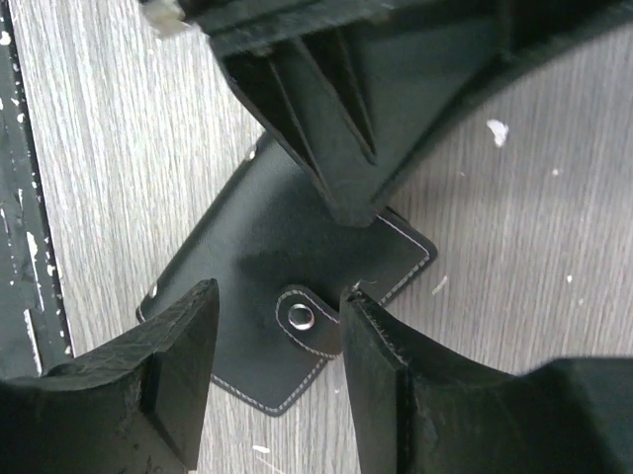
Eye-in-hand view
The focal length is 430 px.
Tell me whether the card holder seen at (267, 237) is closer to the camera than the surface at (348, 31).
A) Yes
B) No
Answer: B
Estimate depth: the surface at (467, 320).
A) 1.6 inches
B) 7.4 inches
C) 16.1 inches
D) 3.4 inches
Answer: B
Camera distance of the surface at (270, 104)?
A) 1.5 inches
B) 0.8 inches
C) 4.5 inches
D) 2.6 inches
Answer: C
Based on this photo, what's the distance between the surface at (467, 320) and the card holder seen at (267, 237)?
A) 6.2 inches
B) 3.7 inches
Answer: B
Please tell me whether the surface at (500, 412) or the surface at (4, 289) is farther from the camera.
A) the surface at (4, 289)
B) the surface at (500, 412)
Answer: A
